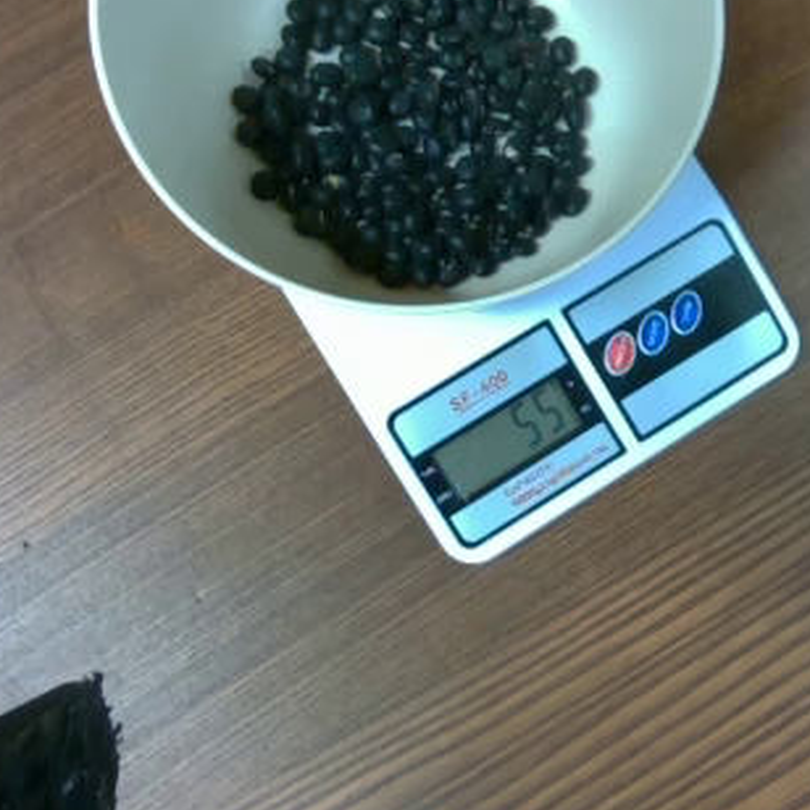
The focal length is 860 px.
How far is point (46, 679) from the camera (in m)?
0.30
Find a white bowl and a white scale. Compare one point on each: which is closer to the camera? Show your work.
White bowl: pixel (188, 11), depth: about 25.4 cm
White scale: pixel (519, 401), depth: about 30.4 cm
Depths: 25.4 < 30.4
Closer: white bowl
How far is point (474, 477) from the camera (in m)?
0.30
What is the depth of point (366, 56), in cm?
28.7
